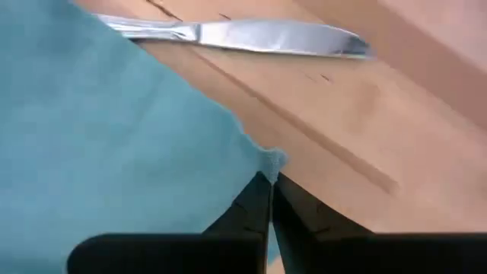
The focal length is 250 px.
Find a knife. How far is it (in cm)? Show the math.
Location: (251, 34)
Edges: (106, 25), (367, 42)
Apparent size = sqrt((367 - 106)^2 + (42 - 25)^2) = 262 px
True size ≈ 16.3 cm
Depth = focal length * true size / apparent size = 250 * 16.3 / 262 = 15.6 cm
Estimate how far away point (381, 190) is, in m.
0.166
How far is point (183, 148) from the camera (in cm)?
15.3
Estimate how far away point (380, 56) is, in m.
0.159
